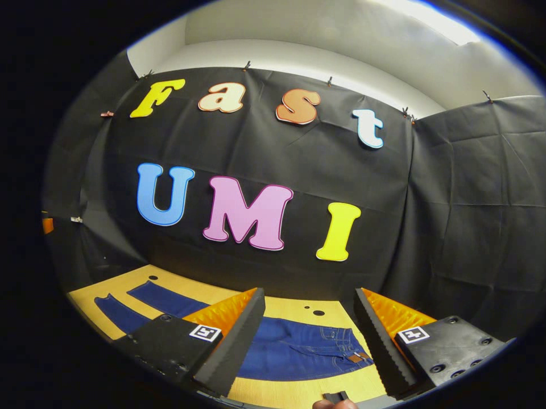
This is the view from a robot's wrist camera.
Prompt: How far back from the lens is the surface at <333, 320>?
Response: around 60.2 cm

Prompt: The surface at <270, 89> or the surface at <199, 313>: which one is nearer the camera?
Response: the surface at <199, 313>

Prompt: Tell me how far it is between the surface at <350, 269> and the surface at <199, 313>.
Response: around 84.6 cm

Prompt: Between the surface at <333, 320> and the surface at <427, 98>, how far is it?
Response: around 219.5 cm

